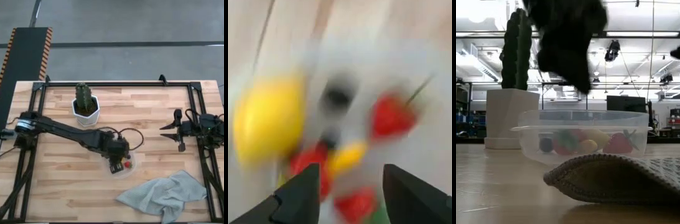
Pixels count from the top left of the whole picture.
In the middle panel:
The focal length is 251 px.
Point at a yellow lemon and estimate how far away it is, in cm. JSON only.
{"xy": [269, 121], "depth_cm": 12.6}
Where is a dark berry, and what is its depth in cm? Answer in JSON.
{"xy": [339, 93], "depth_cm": 17.1}
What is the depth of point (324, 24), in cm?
16.9
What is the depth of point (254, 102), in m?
0.124
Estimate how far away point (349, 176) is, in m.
0.173
